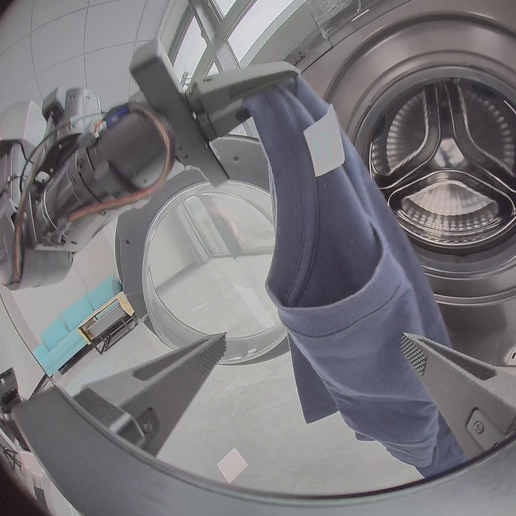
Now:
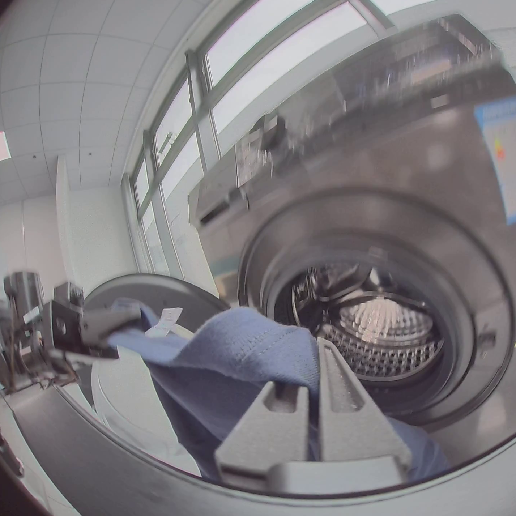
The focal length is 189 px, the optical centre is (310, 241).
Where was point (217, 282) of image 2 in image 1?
hidden
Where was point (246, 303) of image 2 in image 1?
hidden
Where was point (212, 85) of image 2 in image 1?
[223, 15]
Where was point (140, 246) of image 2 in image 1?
hidden
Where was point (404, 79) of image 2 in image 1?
out of view
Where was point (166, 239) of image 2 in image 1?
hidden
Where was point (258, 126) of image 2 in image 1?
out of view
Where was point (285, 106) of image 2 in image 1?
out of view
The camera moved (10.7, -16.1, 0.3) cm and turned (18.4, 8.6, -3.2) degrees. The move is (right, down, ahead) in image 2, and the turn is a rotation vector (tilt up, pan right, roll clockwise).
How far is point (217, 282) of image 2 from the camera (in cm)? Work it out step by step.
In image 1: hidden, so can't triangulate
Estimated depth ≈ 39.7 cm
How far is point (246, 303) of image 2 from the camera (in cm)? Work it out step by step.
In image 1: hidden, so can't triangulate
Estimated depth ≈ 36.4 cm
